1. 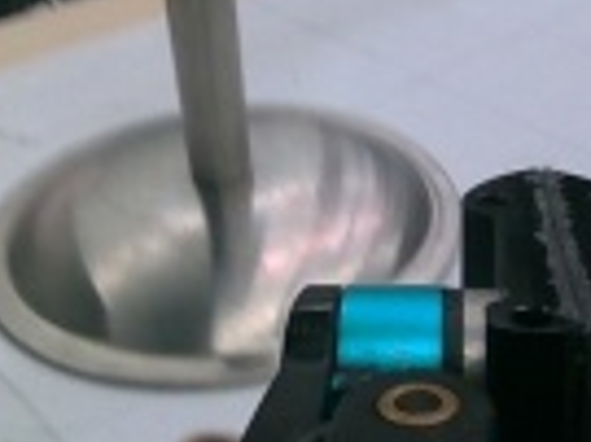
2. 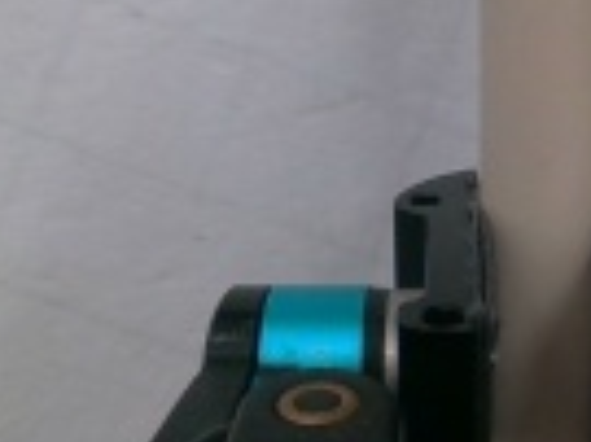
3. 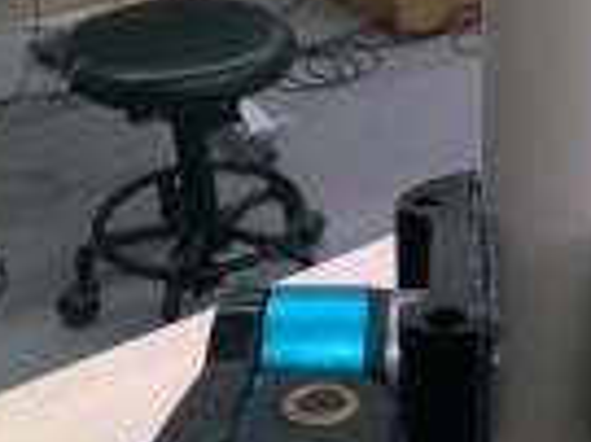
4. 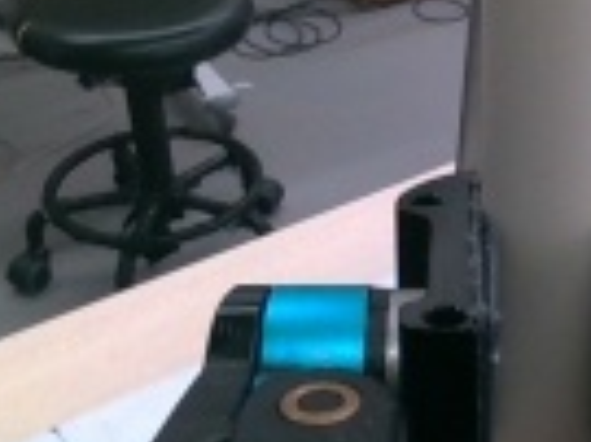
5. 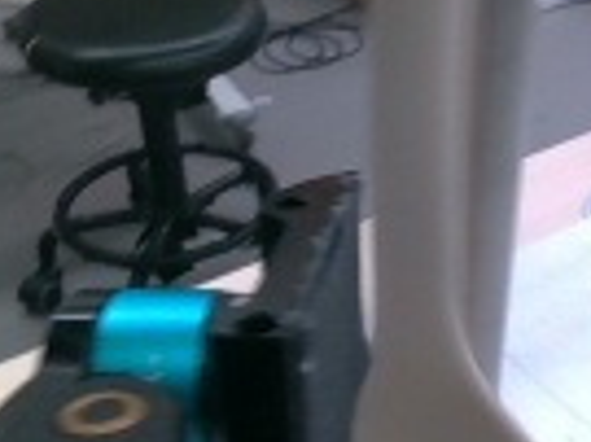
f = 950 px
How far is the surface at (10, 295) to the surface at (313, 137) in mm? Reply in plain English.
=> From the surface at (10, 295) to the surface at (313, 137) it is 652 mm.
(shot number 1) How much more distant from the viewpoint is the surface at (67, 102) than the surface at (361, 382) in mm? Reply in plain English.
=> The depth offset of the surface at (67, 102) relative to the surface at (361, 382) is 319 mm.
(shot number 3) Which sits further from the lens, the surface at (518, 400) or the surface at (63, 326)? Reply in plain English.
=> Looking at the surface at (63, 326) and the surface at (518, 400), the one further back is the surface at (63, 326).
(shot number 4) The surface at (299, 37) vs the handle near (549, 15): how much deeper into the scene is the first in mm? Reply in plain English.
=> Along the optical axis, the surface at (299, 37) lies beyond the handle near (549, 15) by 2197 mm.
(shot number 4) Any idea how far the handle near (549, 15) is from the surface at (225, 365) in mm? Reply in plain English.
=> The surface at (225, 365) lies at a distance from the handle near (549, 15) of about 43 mm.
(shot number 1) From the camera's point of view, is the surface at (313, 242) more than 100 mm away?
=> yes
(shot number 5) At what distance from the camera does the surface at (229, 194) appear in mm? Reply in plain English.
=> Along the camera's viewing axis, the surface at (229, 194) is 1661 mm out.
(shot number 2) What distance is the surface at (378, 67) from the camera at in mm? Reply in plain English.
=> Seen from the camera, the surface at (378, 67) lies at a depth of 127 mm.
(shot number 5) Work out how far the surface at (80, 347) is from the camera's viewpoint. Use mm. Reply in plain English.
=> From the lens, the surface at (80, 347) is about 83 mm away.
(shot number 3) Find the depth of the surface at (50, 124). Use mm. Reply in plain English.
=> The distance between the lens and the surface at (50, 124) is 2156 mm.
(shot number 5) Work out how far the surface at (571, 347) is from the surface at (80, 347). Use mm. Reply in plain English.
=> Between the surface at (571, 347) and the surface at (80, 347), the distance is 363 mm.
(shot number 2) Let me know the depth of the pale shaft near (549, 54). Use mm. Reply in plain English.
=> Seen from the camera, the pale shaft near (549, 54) lies at a depth of 85 mm.
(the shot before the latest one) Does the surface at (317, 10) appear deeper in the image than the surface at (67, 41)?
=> yes
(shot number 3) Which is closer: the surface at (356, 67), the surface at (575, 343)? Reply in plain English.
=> From the camera's viewpoint, the closer of the surface at (356, 67) and the surface at (575, 343) is the surface at (575, 343).
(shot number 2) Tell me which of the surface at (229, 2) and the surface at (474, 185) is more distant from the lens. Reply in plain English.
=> Of the surface at (229, 2) and the surface at (474, 185), the one farther from the camera is the surface at (229, 2).
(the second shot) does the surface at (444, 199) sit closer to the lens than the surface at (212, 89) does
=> yes
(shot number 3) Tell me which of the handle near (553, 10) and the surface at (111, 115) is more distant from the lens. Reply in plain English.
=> Comparing the surface at (111, 115) and the handle near (553, 10), the more distant object is the surface at (111, 115).
